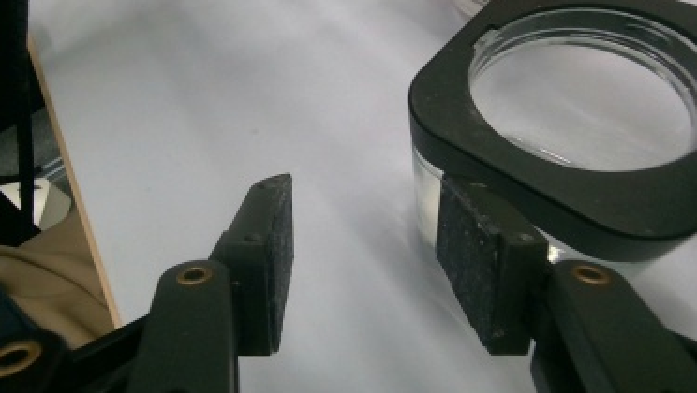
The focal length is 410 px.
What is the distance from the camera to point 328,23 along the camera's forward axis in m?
0.261

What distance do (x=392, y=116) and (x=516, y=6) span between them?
0.320 ft

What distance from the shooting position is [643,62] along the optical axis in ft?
0.388

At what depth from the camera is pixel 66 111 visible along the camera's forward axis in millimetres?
270

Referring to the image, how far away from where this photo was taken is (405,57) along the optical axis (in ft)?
0.767

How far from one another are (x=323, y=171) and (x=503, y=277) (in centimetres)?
14.1

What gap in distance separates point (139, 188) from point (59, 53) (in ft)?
0.564

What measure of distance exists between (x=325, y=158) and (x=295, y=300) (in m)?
0.073

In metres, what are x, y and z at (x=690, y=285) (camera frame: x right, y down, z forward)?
(0.122, 0.032, 0.150)

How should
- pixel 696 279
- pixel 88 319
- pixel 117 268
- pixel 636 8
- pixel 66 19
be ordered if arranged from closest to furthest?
pixel 636 8 < pixel 696 279 < pixel 117 268 < pixel 88 319 < pixel 66 19

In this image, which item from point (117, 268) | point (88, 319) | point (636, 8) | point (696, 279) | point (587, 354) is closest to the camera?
point (587, 354)

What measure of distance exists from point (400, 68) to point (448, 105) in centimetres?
13.3

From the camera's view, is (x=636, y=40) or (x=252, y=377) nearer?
(x=636, y=40)

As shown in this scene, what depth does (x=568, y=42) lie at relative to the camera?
0.123 meters

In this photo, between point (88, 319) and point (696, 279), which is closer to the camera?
point (696, 279)

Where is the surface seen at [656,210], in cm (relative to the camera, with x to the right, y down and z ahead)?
(6.2, 0.3, 8.4)

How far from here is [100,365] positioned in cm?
6.1

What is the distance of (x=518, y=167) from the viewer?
9.4 cm

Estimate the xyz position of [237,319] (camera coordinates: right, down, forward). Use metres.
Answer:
(-0.019, 0.020, 0.067)

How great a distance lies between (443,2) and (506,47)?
0.487 ft

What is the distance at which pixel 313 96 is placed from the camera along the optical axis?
0.760 feet

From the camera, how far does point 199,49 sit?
273 mm
